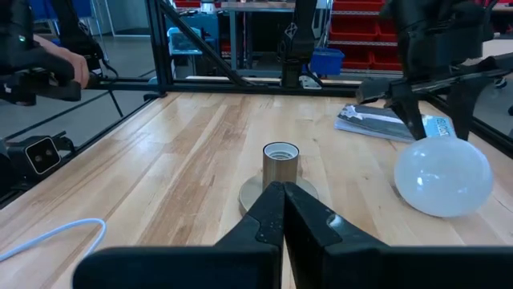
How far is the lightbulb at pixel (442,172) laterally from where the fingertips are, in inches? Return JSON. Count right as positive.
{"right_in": 8.1}

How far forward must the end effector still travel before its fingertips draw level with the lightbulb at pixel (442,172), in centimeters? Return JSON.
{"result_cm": 17.4}

